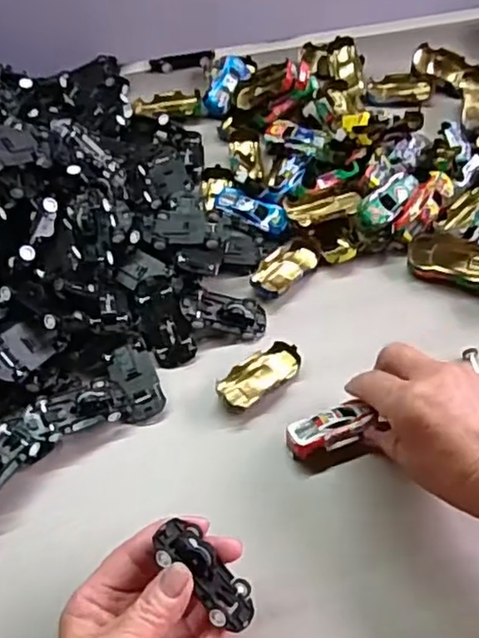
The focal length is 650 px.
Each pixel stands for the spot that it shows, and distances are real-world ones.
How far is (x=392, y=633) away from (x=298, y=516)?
0.086 metres

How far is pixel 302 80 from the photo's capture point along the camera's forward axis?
577 millimetres

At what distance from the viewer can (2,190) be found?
45.6 cm

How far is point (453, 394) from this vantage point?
1.141ft

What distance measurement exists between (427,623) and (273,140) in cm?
40.6

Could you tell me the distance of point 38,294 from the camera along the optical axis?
43.5 centimetres

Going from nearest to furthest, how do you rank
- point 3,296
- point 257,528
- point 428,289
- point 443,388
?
1. point 443,388
2. point 257,528
3. point 3,296
4. point 428,289

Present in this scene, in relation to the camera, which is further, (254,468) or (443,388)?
(254,468)

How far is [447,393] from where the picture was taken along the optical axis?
34.8 centimetres

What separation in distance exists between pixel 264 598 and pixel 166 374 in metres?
0.166

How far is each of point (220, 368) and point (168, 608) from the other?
0.193 metres

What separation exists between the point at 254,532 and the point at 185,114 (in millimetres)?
394

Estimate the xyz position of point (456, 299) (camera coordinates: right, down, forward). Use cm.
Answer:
(16.6, -1.5, 49.2)

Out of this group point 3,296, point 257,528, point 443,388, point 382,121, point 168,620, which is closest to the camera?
point 168,620

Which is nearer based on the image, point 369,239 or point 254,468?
point 254,468

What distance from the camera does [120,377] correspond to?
0.442m

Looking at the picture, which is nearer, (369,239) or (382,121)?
(369,239)

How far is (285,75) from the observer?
575 mm

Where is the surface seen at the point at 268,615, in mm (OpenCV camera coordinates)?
(17, 174, 365)

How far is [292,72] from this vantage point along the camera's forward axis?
57.5cm

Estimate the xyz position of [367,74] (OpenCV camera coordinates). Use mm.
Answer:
(123, -232, 639)

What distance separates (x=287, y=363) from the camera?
1.511ft

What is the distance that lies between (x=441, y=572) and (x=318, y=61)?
500 mm
